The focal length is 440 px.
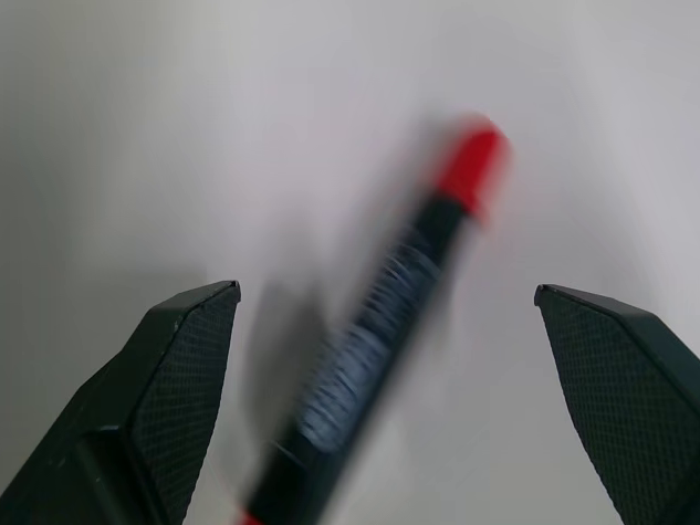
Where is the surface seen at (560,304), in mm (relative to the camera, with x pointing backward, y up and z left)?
(-91, -9, -44)

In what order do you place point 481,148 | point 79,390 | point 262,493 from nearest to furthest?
1. point 79,390
2. point 262,493
3. point 481,148

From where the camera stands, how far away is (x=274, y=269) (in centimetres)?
12.5

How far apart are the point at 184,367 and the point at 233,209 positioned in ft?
0.226

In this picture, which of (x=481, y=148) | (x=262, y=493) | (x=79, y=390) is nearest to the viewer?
(x=79, y=390)

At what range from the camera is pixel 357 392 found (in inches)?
4.10

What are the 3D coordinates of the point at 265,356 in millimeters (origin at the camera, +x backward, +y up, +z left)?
(-116, -25, 22)

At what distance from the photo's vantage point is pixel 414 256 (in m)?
0.117

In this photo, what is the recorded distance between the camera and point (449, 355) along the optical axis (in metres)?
0.121

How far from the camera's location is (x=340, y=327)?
0.112 meters

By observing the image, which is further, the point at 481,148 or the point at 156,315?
the point at 481,148

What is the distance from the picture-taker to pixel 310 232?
0.428 ft

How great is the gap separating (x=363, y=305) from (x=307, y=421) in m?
0.031

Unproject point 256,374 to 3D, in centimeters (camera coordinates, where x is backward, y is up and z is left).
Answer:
(-11.4, -2.9, 2.5)

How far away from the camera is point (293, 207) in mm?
132

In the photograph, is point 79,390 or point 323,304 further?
point 323,304

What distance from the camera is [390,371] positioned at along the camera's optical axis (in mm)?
109

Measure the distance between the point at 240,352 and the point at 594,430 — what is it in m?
0.082

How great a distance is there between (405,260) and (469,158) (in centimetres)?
3.9

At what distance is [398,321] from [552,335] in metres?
0.036

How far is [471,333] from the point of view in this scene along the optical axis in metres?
0.123

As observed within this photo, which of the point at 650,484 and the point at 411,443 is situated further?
the point at 411,443

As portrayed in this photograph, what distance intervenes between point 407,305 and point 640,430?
5.7cm
